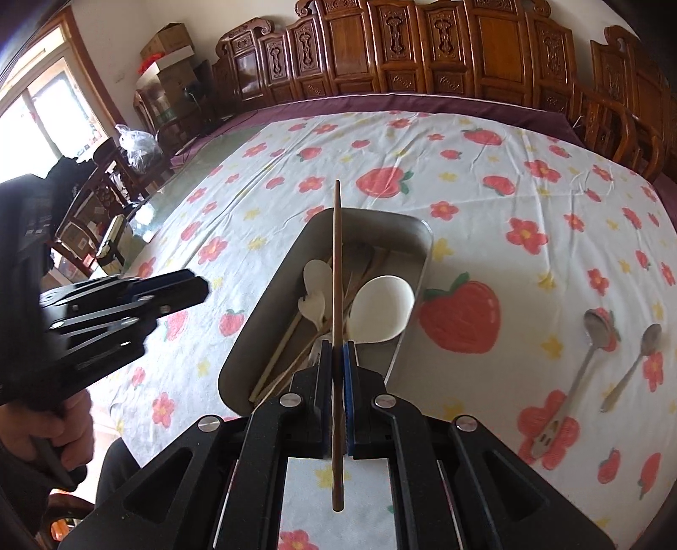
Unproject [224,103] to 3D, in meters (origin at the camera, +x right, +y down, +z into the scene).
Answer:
(-0.806, -1.299, 1.395)

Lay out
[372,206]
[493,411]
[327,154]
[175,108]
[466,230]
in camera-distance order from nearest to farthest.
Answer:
1. [493,411]
2. [466,230]
3. [372,206]
4. [327,154]
5. [175,108]

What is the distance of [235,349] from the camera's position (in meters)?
0.193

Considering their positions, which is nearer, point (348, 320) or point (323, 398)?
point (323, 398)

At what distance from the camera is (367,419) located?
75 mm

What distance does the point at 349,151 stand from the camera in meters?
0.430

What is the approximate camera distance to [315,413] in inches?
3.00

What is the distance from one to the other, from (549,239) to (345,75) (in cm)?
125.4

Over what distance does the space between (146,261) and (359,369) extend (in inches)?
20.08

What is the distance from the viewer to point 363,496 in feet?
0.500

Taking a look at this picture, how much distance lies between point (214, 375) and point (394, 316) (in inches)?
7.63

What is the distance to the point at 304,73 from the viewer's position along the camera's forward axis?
1.047 meters

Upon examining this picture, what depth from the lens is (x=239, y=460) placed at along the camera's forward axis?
0.172 ft

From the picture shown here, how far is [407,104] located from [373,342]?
0.966 meters

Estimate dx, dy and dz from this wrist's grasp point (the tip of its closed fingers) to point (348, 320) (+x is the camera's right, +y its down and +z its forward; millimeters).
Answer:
(9, -7, 96)

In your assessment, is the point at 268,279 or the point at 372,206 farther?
the point at 372,206

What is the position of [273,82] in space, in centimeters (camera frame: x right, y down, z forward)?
(-37.1, -119.1, 115.6)

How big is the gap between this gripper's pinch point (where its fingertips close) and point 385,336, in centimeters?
8.5

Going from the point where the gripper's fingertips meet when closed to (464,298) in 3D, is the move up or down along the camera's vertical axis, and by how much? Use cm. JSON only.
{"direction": "up", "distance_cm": 2.4}

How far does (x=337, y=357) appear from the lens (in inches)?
4.65

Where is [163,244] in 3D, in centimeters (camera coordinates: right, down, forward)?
(-34.4, -8.1, 43.0)

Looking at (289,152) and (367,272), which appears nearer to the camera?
(367,272)

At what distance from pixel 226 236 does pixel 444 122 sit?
18.96 inches

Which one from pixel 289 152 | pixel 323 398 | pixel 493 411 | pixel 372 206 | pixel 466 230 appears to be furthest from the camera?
pixel 289 152

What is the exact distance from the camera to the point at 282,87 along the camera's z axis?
1162 mm

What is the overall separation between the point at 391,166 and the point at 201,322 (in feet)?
1.149

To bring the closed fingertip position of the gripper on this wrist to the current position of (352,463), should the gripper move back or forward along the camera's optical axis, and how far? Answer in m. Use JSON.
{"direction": "forward", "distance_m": 0.041}
